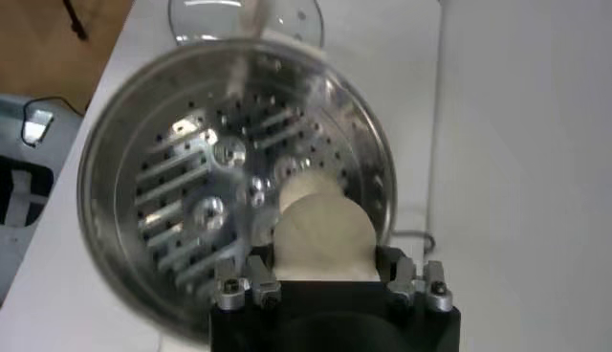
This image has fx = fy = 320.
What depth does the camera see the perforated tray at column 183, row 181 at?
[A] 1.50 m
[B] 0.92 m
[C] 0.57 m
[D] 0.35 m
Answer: [D]
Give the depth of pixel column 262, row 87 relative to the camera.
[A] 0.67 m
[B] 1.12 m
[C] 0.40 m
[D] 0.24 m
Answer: [C]
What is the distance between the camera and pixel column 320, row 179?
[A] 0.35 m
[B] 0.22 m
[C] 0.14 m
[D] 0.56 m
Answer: [A]
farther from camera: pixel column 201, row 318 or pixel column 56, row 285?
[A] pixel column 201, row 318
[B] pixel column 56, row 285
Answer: [B]
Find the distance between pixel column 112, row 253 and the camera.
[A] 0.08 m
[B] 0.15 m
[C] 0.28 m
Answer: [C]
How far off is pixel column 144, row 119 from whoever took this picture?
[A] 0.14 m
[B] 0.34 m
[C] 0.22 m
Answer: [B]
